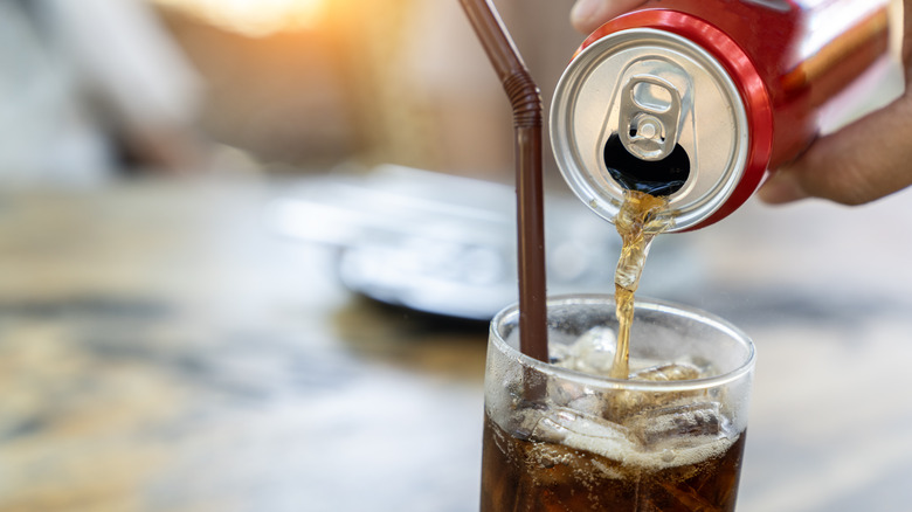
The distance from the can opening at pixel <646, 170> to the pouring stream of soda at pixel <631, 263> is 27 millimeters.
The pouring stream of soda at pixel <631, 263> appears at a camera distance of 337 millimeters.
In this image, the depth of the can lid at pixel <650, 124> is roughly 320 millimeters.
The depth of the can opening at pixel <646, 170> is 329 millimeters.
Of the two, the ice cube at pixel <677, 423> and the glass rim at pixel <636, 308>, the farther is the glass rim.
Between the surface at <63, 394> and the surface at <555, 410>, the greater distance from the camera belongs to the surface at <63, 394>.
